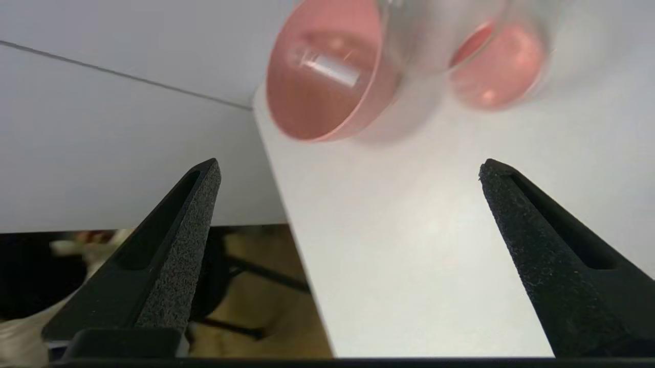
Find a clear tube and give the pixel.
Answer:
(327, 69)

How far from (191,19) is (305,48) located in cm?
13.5

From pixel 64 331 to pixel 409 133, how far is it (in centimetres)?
30.6

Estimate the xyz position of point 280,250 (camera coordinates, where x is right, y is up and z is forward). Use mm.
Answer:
(-217, -341, 1626)

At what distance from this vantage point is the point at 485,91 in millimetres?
277

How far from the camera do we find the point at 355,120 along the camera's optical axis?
0.288m

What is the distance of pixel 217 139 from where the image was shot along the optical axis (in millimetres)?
565

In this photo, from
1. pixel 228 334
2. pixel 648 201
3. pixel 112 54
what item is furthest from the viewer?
pixel 228 334

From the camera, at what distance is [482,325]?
0.267 meters

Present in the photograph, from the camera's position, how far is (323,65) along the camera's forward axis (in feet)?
1.087

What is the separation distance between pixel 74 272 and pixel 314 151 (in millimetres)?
790

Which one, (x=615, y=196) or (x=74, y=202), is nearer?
(x=615, y=196)

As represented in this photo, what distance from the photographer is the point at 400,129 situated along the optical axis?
1.092 ft

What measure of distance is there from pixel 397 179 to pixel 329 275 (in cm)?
13.9

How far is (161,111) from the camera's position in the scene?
0.465 meters

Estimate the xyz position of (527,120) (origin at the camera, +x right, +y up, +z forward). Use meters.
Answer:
(0.159, 0.048, 0.255)

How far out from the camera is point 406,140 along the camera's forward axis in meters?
0.327

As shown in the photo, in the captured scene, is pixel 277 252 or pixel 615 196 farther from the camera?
pixel 277 252
